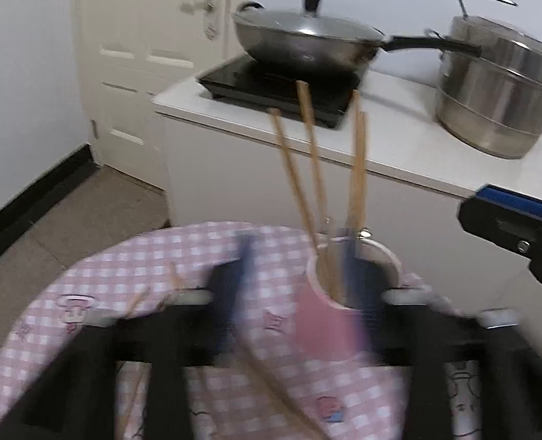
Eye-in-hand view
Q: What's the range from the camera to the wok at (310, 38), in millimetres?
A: 454mm
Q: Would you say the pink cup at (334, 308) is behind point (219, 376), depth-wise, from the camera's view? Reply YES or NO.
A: NO
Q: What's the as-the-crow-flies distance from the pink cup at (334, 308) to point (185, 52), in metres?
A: 1.057m
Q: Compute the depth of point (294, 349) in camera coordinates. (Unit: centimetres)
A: 30.7cm
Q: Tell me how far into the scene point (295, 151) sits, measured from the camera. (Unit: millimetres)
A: 488mm
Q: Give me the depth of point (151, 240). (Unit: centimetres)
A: 39.6cm
